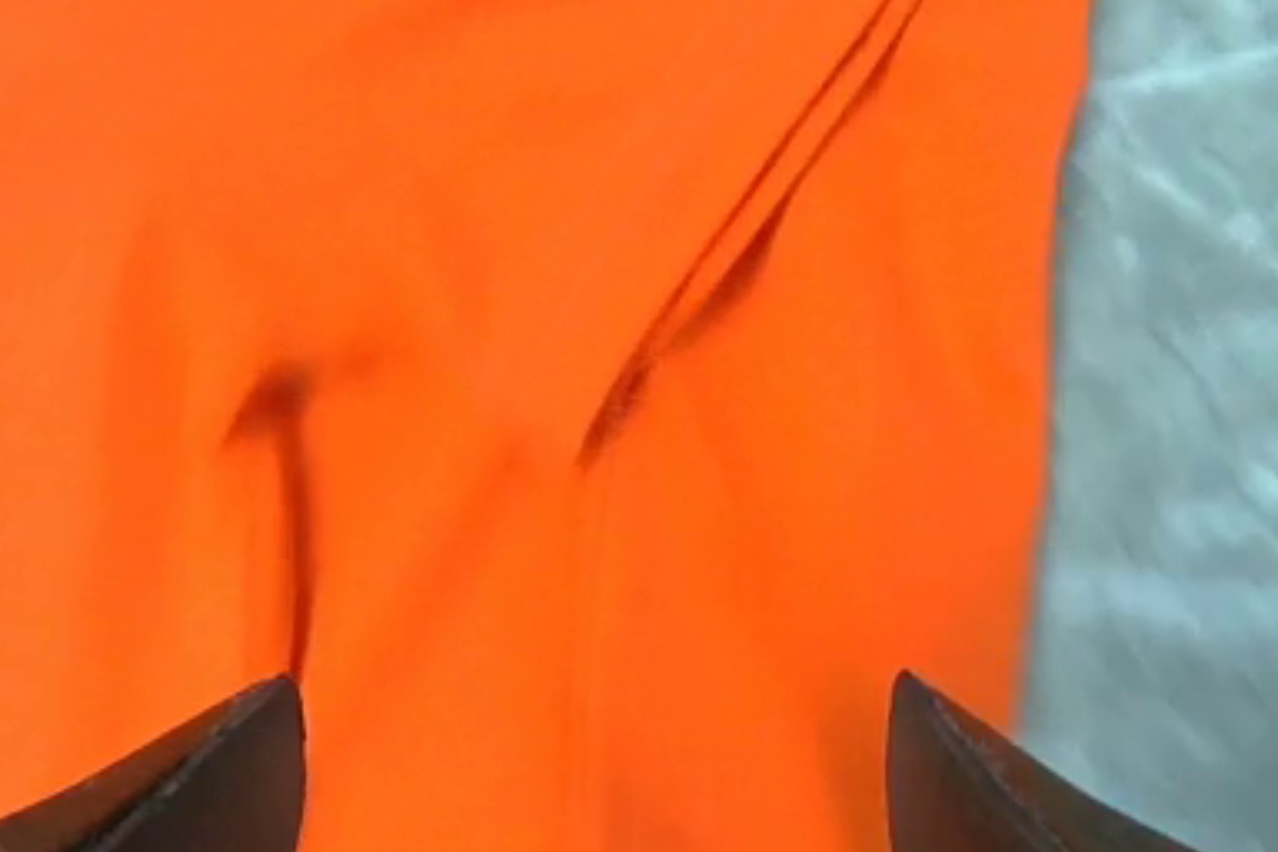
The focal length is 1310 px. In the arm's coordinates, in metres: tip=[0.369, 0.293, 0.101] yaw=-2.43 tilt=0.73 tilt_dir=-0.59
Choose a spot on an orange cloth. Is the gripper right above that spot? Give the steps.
Orange cloth: pixel (434, 224)
Going straight down, the gripper lands at: (721, 578)
Gap right in the image ≈ -0.051 m
Gap up in the image ≈ 0.061 m
Image right, in the arm's axes = (cos(yaw), sin(yaw)) = (cos(-2.43), sin(-2.43)) = (-0.757, -0.653)
Image up, in the arm's axes = (-sin(yaw), cos(yaw)) = (0.653, -0.757)
Move = gap right × image right + gap up × image up = -0.051 × (-0.757, -0.653) + 0.061 × (0.653, -0.757) = (0.078, -0.013) m
Target = tip + move = (0.369, 0.293) + (0.078, -0.013) = (0.447, 0.280) m
Length of the move = √(0.078² + (-0.013)²) = 0.079 m
Lined up (within 0.02 m)? 0.079 ≥ 0.02, so no
